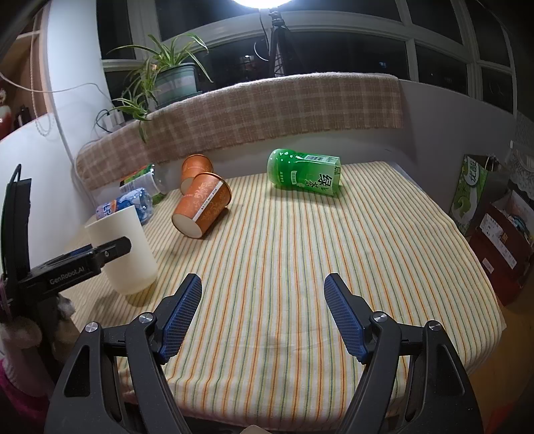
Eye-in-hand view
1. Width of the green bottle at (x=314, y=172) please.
5.6 cm
